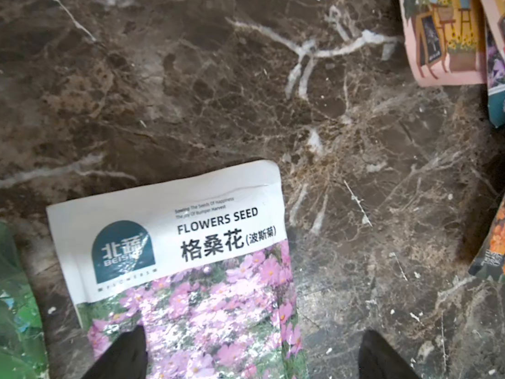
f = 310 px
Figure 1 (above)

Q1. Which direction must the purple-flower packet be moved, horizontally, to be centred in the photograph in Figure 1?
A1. Right

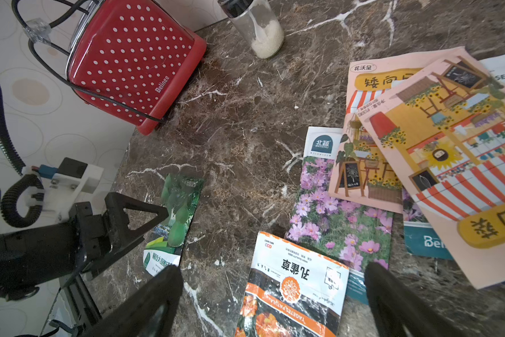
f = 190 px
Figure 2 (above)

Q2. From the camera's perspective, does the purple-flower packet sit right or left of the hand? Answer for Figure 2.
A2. Right

